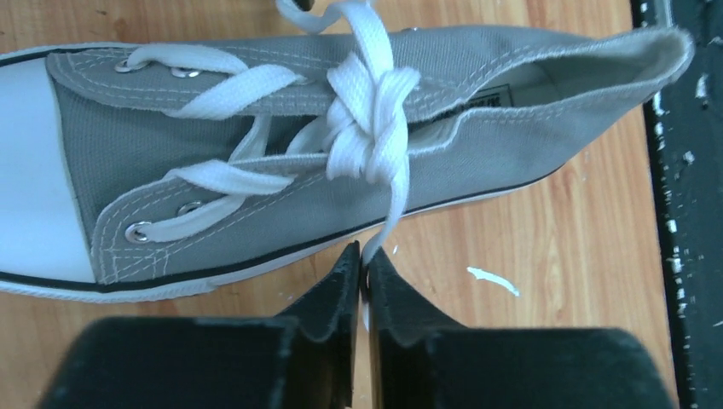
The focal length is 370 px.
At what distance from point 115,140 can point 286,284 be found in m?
0.087

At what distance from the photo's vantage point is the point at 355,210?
5.43 inches

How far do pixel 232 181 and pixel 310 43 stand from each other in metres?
0.051

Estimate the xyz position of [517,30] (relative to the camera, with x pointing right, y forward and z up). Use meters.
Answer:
(0.053, 0.130, 0.063)

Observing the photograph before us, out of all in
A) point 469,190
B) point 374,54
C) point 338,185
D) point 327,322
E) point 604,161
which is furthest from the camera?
point 604,161

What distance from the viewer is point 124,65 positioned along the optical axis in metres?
0.104

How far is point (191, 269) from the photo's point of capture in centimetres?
12.8

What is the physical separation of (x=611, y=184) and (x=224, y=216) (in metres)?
0.205

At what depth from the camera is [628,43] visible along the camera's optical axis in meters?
0.117

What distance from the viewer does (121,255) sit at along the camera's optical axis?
0.375 ft

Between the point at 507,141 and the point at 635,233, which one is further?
the point at 635,233

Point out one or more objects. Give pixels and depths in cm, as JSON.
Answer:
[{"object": "knot", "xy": [368, 111], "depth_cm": 9.7}]

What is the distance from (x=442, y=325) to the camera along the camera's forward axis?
7.5 cm

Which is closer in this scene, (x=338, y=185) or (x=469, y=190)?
(x=338, y=185)

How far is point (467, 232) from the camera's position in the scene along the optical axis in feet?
0.608

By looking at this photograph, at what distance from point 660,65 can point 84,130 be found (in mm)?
177

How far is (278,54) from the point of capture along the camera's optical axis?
0.110 metres

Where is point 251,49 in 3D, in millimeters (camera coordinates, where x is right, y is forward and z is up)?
(-35, 110, 47)
